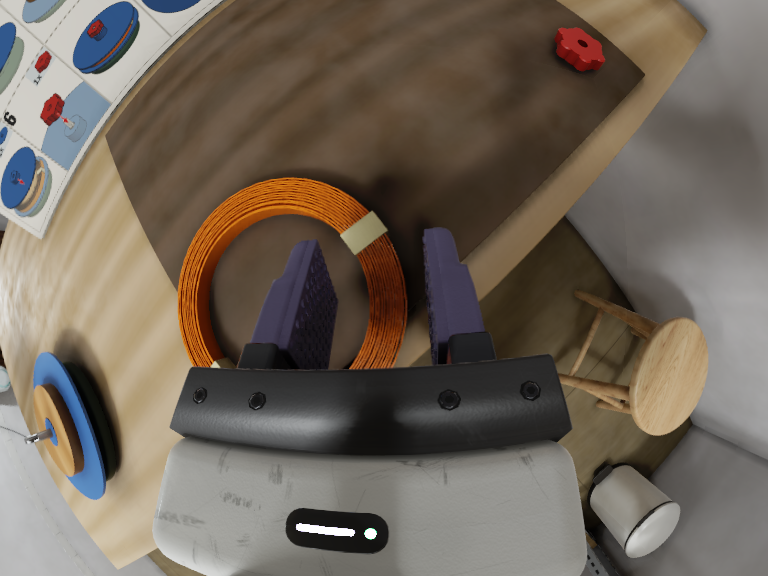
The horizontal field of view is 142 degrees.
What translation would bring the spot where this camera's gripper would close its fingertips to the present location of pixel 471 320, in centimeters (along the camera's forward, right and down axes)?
(-4.9, 2.7, 1.7)

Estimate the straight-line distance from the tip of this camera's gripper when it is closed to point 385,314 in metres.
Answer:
0.037

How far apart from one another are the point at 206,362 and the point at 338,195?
0.434 ft

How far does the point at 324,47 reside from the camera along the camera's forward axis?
18.4 centimetres

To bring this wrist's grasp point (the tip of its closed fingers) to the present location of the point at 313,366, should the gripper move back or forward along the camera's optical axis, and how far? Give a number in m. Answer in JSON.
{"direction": "back", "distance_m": 0.029}

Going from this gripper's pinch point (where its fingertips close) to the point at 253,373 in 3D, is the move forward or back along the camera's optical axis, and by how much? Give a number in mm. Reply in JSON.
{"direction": "back", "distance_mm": 61}

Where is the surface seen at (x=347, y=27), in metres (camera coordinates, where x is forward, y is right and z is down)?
(0.183, -0.029, -0.205)

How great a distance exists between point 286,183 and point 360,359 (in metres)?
0.109

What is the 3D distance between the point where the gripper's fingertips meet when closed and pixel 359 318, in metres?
0.052

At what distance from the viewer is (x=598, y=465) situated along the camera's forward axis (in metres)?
0.898

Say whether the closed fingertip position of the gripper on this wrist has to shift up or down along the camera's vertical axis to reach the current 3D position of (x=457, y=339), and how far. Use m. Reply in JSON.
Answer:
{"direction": "down", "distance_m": 0.021}

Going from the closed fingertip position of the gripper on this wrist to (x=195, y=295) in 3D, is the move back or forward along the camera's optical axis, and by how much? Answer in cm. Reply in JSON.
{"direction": "forward", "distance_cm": 4.4}

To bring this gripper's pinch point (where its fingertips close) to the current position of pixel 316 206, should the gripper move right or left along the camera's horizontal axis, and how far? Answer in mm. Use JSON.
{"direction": "left", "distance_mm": 34}

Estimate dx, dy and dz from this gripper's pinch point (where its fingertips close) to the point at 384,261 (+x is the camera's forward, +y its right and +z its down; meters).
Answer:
(0.039, 0.003, -0.007)

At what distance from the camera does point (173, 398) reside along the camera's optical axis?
0.652ft

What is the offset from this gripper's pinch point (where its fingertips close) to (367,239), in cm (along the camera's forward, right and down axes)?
(3.0, -0.5, -1.7)

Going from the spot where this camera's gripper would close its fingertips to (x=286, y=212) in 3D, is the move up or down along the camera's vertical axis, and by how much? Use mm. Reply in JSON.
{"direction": "up", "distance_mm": 38}

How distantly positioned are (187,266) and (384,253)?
0.130 meters

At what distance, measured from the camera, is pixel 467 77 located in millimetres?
172

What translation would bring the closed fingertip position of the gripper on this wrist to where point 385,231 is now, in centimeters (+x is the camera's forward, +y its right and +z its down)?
(2.9, 0.4, -2.1)
